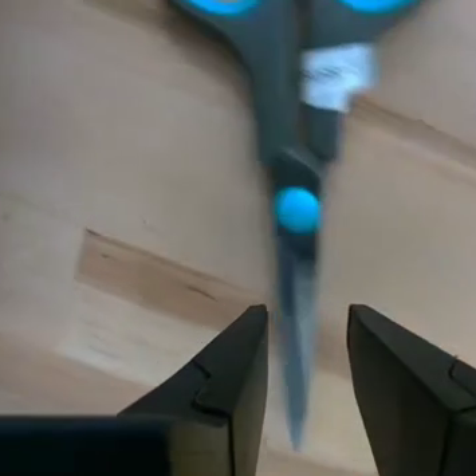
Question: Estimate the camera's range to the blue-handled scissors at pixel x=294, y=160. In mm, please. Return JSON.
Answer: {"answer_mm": 106}

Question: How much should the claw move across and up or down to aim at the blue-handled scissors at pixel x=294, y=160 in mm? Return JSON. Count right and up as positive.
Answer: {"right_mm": -4, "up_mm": 39}

